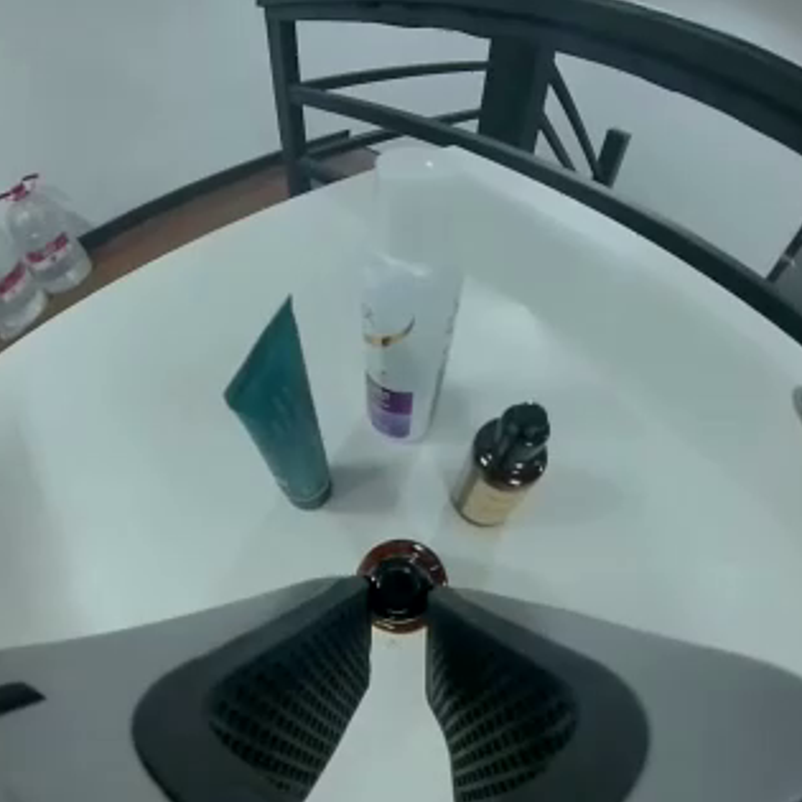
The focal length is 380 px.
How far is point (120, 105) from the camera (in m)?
1.309
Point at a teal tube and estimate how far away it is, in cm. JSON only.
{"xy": [268, 393], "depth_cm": 11.0}
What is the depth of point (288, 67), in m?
0.681
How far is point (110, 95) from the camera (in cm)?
124.1
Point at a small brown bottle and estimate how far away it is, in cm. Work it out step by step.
Location: (510, 446)
Endpoints: (472, 450), (541, 478)
Span in pixels = √((541 − 472)² + (478 − 450)²) = 74 px
Real span ≈ 2.8 cm
Distance = focal length × real span / span in pixels = 380 × 2.8 / 74 = 14.4 cm
